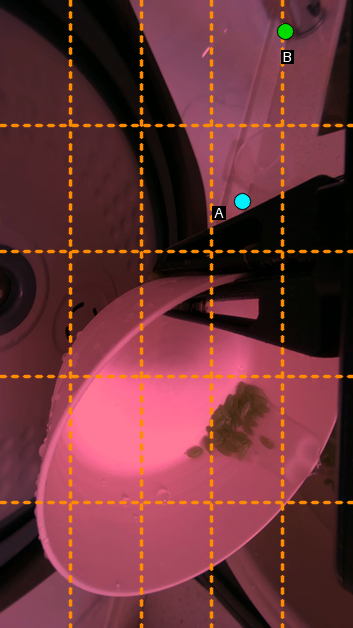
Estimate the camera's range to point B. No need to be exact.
50 centimetres
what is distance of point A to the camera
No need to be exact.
49 centimetres
